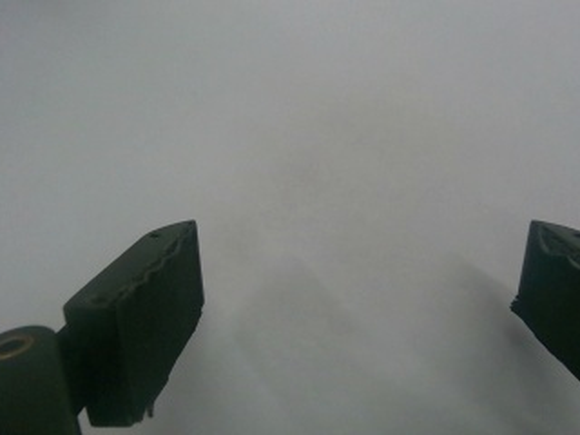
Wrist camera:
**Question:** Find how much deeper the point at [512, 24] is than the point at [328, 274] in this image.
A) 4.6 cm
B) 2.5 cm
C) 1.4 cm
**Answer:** A) 4.6 cm

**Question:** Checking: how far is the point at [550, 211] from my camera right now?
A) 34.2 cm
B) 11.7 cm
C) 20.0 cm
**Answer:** B) 11.7 cm

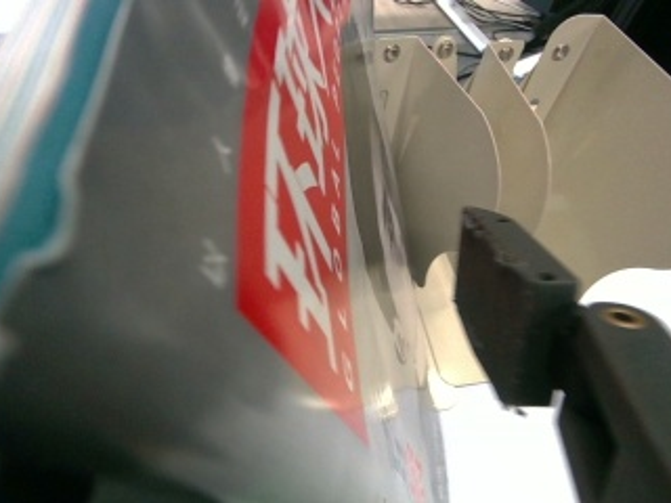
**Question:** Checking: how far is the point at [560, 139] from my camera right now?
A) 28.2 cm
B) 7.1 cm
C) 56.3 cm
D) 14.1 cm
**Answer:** A) 28.2 cm

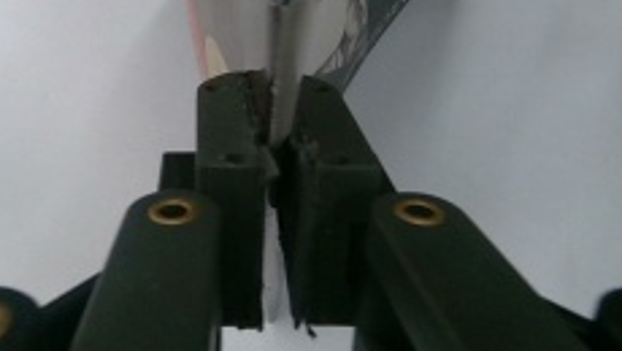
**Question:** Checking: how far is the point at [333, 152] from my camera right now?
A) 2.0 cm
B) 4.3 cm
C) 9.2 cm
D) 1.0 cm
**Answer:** C) 9.2 cm

